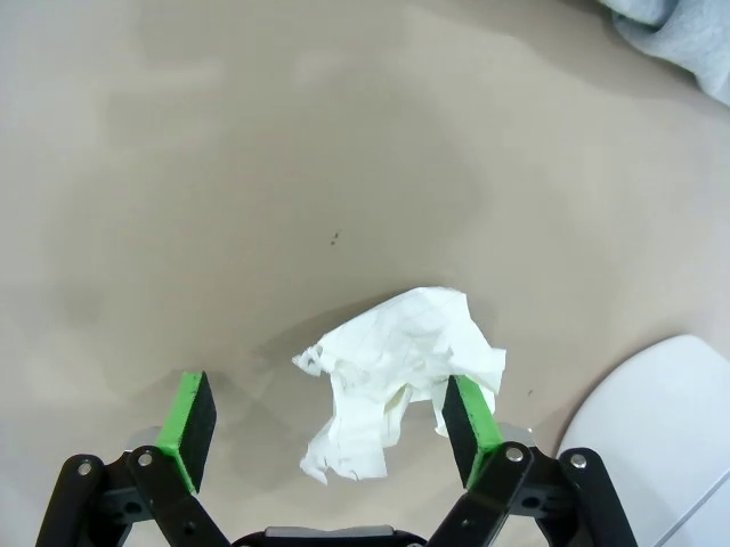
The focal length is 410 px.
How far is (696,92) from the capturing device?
5.27 inches

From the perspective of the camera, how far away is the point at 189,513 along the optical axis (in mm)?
74

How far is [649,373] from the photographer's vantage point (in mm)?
179

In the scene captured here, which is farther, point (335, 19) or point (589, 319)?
point (589, 319)

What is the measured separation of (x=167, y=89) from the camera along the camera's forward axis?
99 millimetres

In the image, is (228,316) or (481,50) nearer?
(481,50)

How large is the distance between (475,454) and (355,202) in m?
0.08

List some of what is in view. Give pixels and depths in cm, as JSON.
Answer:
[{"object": "crumpled white paper wad", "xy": [399, 369], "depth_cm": 13.9}]

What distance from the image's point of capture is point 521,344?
6.67 inches

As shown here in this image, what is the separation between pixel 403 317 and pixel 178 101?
0.321ft

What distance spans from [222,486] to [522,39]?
8.64 inches

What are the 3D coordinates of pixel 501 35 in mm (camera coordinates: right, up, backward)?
(43, 79, -111)

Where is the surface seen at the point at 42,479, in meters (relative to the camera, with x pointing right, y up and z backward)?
(-0.168, -0.102, -0.150)

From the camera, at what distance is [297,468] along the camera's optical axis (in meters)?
0.17

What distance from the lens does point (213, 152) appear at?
110mm

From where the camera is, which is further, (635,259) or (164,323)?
(635,259)

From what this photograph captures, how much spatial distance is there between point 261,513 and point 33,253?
6.35 inches

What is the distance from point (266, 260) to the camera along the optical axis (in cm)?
12.8
